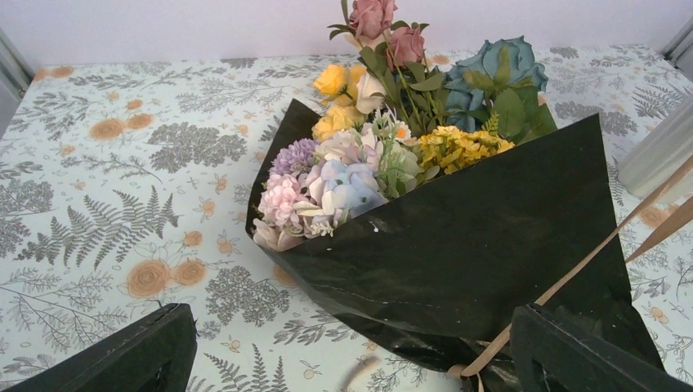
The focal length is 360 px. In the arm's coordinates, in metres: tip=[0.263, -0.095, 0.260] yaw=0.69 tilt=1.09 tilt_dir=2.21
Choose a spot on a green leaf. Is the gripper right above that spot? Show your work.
Green leaf: pixel (508, 109)
Going straight down, the gripper lands: below the image
Offset right in the image ≈ 0.169 m
Offset up in the image ≈ 0.255 m
Image right, in the arm's axes = (cos(yaw), sin(yaw)) = (cos(0.69), sin(0.69)) = (0.771, 0.637)
Image up, in the arm's axes = (-sin(yaw), cos(yaw)) = (-0.637, 0.771)
Move = offset right × image right + offset up × image up = 0.169 × (0.771, 0.637) + 0.255 × (-0.637, 0.771) = (-0.032, 0.304) m
Goal = tip + move = (0.263, -0.095) + (-0.032, 0.304) = (0.231, 0.209) m
Length of the move = √((-0.032)² + 0.304²) = 0.306 m
Lined up (within 0.02 m)? 0.306 ≥ 0.02, so no
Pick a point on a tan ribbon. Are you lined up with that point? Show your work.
Tan ribbon: pixel (462, 371)
Going straight down, the gripper lands: below the image
Offset right in the image ≈ 0.113 m
Offset up in the image ≈ 0.031 m
Image right, in the arm's axes = (cos(yaw), sin(yaw)) = (cos(0.69), sin(0.69)) = (0.771, 0.637)
Image up, in the arm's axes = (-sin(yaw), cos(yaw)) = (-0.637, 0.771)
Move = offset right × image right + offset up × image up = 0.113 × (0.771, 0.637) + 0.031 × (-0.637, 0.771) = (0.067, 0.096) m
Goal = tip + move = (0.263, -0.095) + (0.067, 0.096) = (0.330, 0.001) m
Length of the move = √(0.067² + 0.096²) = 0.117 m
Lined up (within 0.02 m)? 0.117 ≥ 0.02, so no
